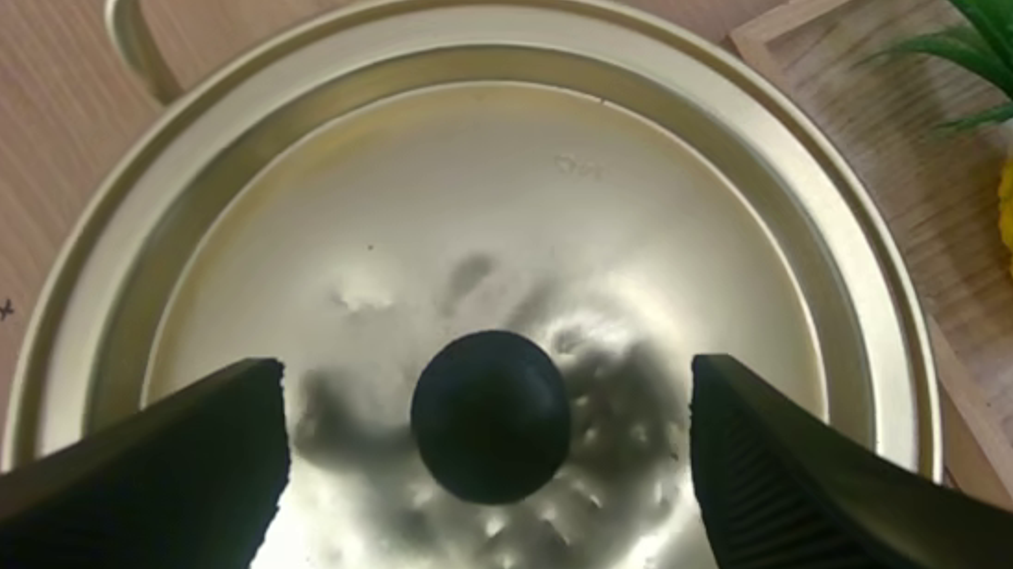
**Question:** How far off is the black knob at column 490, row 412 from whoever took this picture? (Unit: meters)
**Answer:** 0.124 meters

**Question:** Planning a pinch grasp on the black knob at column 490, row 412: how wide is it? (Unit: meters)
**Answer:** 0.028 meters

